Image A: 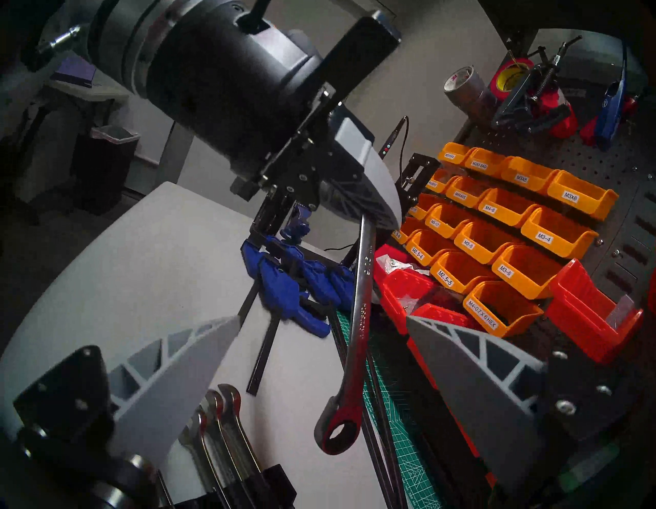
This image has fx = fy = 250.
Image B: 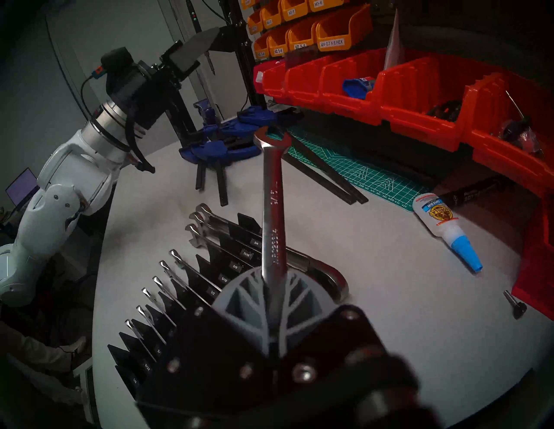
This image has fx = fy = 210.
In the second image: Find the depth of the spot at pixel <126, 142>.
Roughly 269 mm.

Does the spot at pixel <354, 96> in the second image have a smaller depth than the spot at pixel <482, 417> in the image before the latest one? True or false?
False.

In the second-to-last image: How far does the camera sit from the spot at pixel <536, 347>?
Roughly 346 mm.

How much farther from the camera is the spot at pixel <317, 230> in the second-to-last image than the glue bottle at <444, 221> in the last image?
2073 mm.

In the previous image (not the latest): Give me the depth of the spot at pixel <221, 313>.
Roughly 344 mm.

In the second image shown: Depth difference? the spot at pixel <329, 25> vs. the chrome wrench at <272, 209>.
Roughly 231 mm.

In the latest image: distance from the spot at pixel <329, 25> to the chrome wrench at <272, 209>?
Roughly 450 mm.

